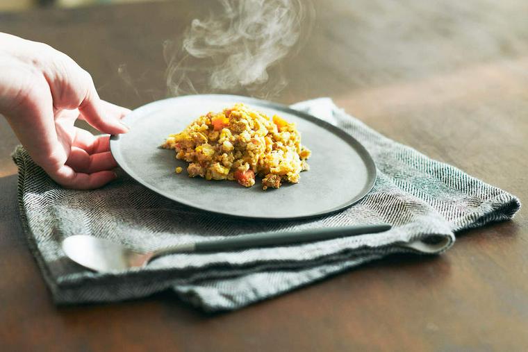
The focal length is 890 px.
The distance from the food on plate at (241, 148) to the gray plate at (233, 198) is 0.048 m.
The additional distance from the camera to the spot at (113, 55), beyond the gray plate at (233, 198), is 0.277 m.
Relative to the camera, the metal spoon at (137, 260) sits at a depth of 0.564 m.
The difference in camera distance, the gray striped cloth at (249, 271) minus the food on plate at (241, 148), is -0.091 m.
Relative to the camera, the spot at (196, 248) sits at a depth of 0.568 m.
